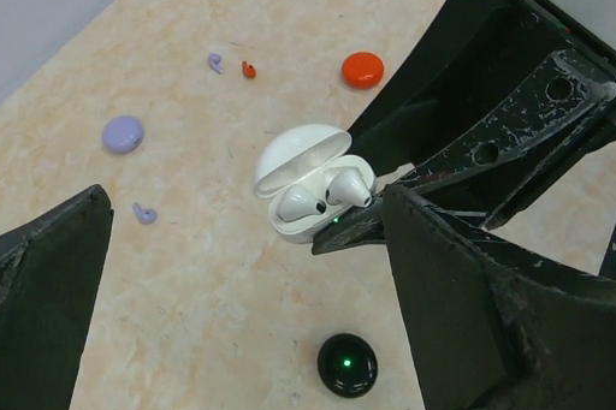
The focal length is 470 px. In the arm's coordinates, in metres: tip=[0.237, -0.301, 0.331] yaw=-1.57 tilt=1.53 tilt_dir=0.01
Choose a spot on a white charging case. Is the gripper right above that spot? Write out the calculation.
White charging case: pixel (303, 155)
Going straight down, the gripper lands at: (323, 383)
Error right in the image ≈ 0.017 m (measured parallel to the ground, though from here the point appears left of the landing spot)
Error up in the image ≈ 0.036 m
Image right, in the arm's axes = (cos(yaw), sin(yaw)) = (cos(-1.57), sin(-1.57)) = (0.001, -1.000)
Image up, in the arm's axes = (-sin(yaw), cos(yaw)) = (1.000, 0.001)
Move = error right × image right + error up × image up = 0.017 × (0.001, -1.000) + 0.036 × (1.000, 0.001) = (0.036, -0.017) m
Goal = tip + move = (0.237, -0.301) + (0.036, -0.017) = (0.273, -0.318) m
Length of the move = √(0.036² + (-0.017)²) = 0.040 m
Lined up (within 0.02 m)? 0.040 ≥ 0.02, so no
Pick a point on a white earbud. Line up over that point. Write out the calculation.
White earbud: pixel (298, 203)
Going straight down, the gripper lands at: (323, 383)
Error right in the image ≈ 0.012 m (measured parallel to the ground, though from here the point appears left of the landing spot)
Error up in the image ≈ 0.021 m
Image right, in the arm's axes = (cos(yaw), sin(yaw)) = (cos(-1.57), sin(-1.57)) = (0.001, -1.000)
Image up, in the arm's axes = (-sin(yaw), cos(yaw)) = (1.000, 0.001)
Move = error right × image right + error up × image up = 0.012 × (0.001, -1.000) + 0.021 × (1.000, 0.001) = (0.021, -0.012) m
Goal = tip + move = (0.237, -0.301) + (0.021, -0.012) = (0.258, -0.313) m
Length of the move = √(0.021² + (-0.012)²) = 0.024 m
Already lined up (within 0.02 m)? 0.024 ≥ 0.02, so no
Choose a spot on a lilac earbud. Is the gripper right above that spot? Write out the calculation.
Lilac earbud: pixel (146, 215)
Going straight down, the gripper lands at: (323, 383)
Error right in the image ≈ -0.173 m
Error up in the image ≈ 0.168 m
Image right, in the arm's axes = (cos(yaw), sin(yaw)) = (cos(-1.57), sin(-1.57)) = (0.001, -1.000)
Image up, in the arm's axes = (-sin(yaw), cos(yaw)) = (1.000, 0.001)
Move = error right × image right + error up × image up = -0.173 × (0.001, -1.000) + 0.168 × (1.000, 0.001) = (0.168, 0.173) m
Goal = tip + move = (0.237, -0.301) + (0.168, 0.173) = (0.405, -0.128) m
Length of the move = √(0.168² + 0.173²) = 0.241 m
Lined up (within 0.02 m)? 0.241 ≥ 0.02, so no
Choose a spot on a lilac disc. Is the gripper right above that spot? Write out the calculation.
Lilac disc: pixel (122, 136)
Going straight down, the gripper lands at: (323, 383)
Error right in the image ≈ -0.212 m
Error up in the image ≈ 0.269 m
Image right, in the arm's axes = (cos(yaw), sin(yaw)) = (cos(-1.57), sin(-1.57)) = (0.001, -1.000)
Image up, in the arm's axes = (-sin(yaw), cos(yaw)) = (1.000, 0.001)
Move = error right × image right + error up × image up = -0.212 × (0.001, -1.000) + 0.269 × (1.000, 0.001) = (0.269, 0.212) m
Goal = tip + move = (0.237, -0.301) + (0.269, 0.212) = (0.506, -0.089) m
Length of the move = √(0.269² + 0.212²) = 0.342 m
Lined up (within 0.02 m)? 0.342 ≥ 0.02, so no
